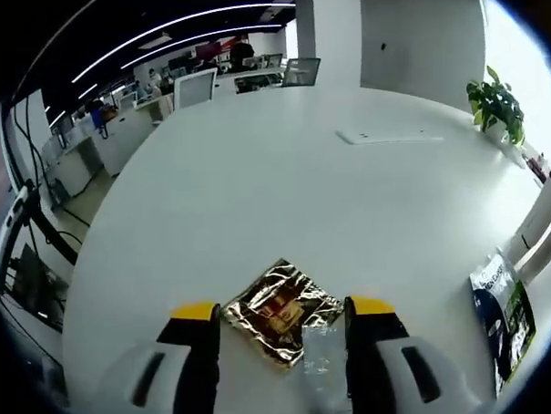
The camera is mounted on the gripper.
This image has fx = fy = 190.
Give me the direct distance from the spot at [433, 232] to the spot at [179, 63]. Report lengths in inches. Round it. About 162 in
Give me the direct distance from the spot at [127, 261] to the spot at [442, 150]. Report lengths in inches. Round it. About 21 in
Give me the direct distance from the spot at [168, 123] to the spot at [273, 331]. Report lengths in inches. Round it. About 25 in
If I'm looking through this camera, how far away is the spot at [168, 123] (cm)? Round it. About 52 cm
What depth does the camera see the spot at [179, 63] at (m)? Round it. About 2.51 m
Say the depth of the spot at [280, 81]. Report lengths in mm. About 1909 mm
